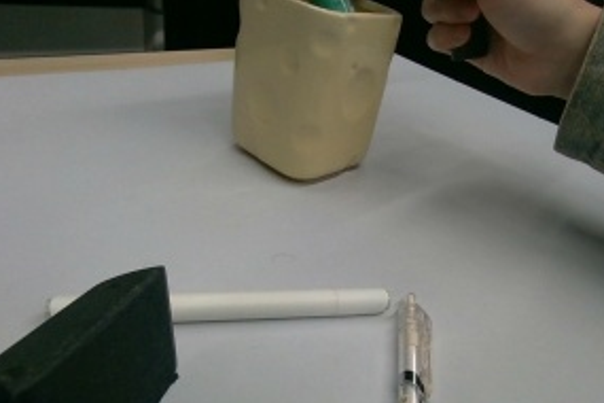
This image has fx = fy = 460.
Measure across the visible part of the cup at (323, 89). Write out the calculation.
True size ~ 9.9 cm
Endpoints: (233, 87), (382, 91)
Apparent size = sqrt((382 - 233)**2 + (91 - 87)**2) = 149 px
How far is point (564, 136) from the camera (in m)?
0.287
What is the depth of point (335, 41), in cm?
25.9
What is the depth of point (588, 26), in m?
0.268
